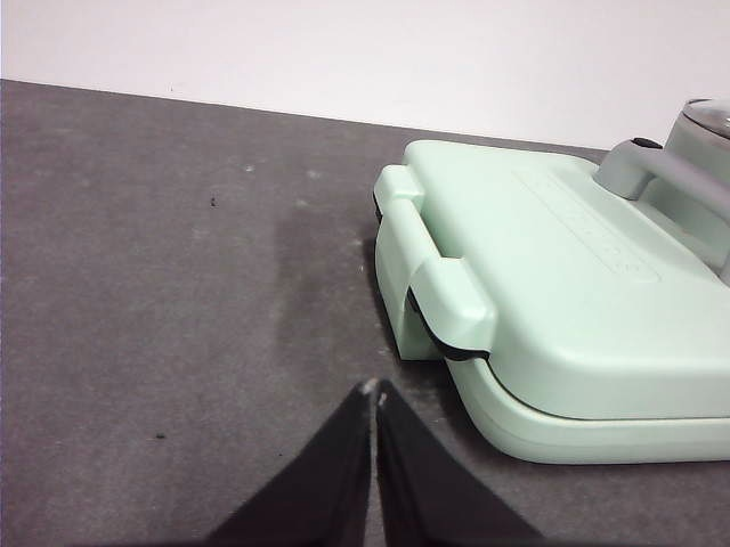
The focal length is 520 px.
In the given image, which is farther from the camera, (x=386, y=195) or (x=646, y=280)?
(x=386, y=195)

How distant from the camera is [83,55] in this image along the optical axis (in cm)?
60.9

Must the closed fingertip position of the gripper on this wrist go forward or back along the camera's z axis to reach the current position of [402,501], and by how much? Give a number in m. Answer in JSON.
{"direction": "back", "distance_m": 0.039}

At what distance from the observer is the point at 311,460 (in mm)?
85

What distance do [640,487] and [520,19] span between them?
1.945ft

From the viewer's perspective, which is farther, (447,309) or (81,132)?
(81,132)

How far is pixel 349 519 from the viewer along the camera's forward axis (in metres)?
0.087

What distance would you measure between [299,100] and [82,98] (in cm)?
25.4

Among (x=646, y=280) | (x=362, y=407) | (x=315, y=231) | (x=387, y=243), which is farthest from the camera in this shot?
(x=315, y=231)

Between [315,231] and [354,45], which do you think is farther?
[354,45]

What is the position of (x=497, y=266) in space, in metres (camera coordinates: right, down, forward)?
(0.061, -0.004, 0.254)

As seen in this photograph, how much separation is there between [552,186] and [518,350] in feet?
0.589

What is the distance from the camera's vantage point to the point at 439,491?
7.6cm

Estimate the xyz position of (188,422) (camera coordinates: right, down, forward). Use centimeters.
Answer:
(-9.0, 7.2, 25.3)

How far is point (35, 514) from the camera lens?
0.205 metres

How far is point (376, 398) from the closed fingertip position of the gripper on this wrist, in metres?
0.161

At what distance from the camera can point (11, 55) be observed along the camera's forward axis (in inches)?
23.46

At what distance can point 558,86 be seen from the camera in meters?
0.724

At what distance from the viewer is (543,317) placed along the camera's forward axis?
0.222m

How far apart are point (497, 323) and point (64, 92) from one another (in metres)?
0.619

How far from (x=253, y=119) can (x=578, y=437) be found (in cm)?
55.2

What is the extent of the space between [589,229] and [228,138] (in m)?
0.418

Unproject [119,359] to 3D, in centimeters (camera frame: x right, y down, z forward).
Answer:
(-13.6, 4.6, 27.9)

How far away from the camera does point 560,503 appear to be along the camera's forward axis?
24.9 cm

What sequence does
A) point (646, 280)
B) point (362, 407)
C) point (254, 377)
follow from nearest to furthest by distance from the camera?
1. point (362, 407)
2. point (646, 280)
3. point (254, 377)

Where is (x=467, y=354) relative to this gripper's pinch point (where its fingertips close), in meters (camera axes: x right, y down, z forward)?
(0.042, 0.008, 0.114)

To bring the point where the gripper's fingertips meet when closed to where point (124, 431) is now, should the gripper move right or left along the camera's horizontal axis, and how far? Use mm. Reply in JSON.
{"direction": "left", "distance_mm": 117}
